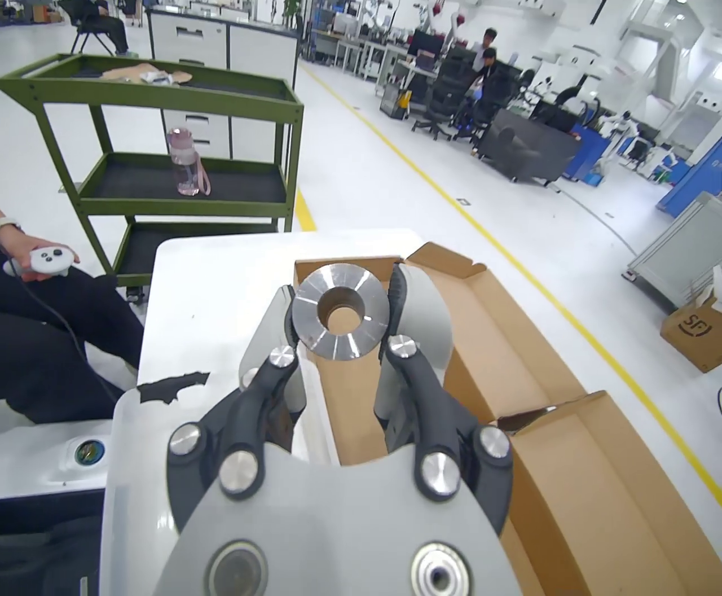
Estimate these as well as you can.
Operator: More than 8.4 centimetres between the camera and the spot at (429,438)?
[A] Yes
[B] No
Robot: B
Operator: the depth at the spot at (307,74)?
[A] 331 centimetres
[B] 484 centimetres
Robot: B
Operator: How far does the camera sit from the spot at (154,360)?
[A] 153 centimetres
[B] 60 centimetres
[C] 38 centimetres
[D] 96 centimetres
Robot: C
Operator: Tell me how far into the scene the spot at (152,236) sits, measured from the camera.
[A] 116 centimetres
[B] 62 centimetres
[C] 33 centimetres
Robot: A
Operator: Where along the depth axis is the spot at (532,90), counting from the camera?
[A] 306 centimetres
[B] 546 centimetres
Robot: A
Operator: How far does the spot at (429,198) lie from the point of view of this shot?
[A] 137 centimetres
[B] 228 centimetres
Robot: B
Operator: How far is the spot at (346,12) from me, looking through this camera?
[A] 253 centimetres
[B] 1664 centimetres
[C] 888 centimetres
[D] 473 centimetres
Robot: D
